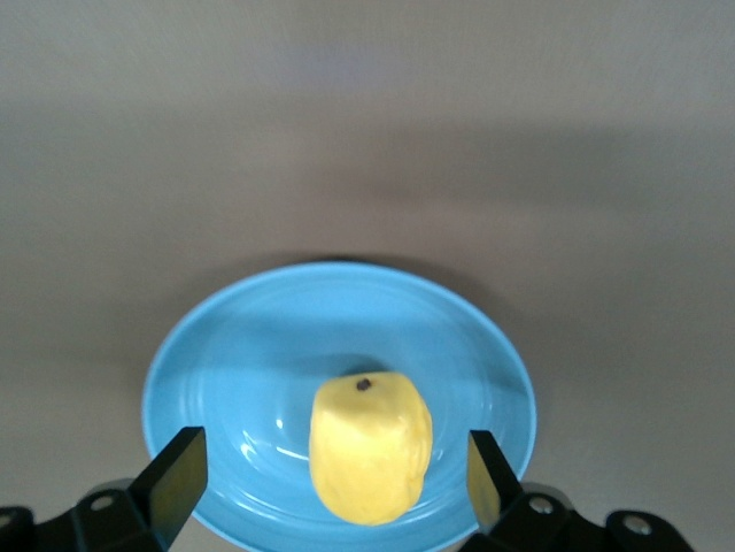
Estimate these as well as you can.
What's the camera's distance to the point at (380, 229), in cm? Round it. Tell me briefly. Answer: I'd estimate 20 cm.
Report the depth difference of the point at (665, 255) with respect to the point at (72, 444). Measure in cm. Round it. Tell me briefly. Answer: Roughly -5 cm.
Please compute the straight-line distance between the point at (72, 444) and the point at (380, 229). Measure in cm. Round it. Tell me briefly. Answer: 22 cm
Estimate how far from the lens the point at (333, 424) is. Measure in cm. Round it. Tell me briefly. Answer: Roughly 20 cm from the viewpoint.
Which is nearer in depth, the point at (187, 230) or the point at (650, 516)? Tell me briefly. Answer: It looks like the point at (650, 516) is nearer.
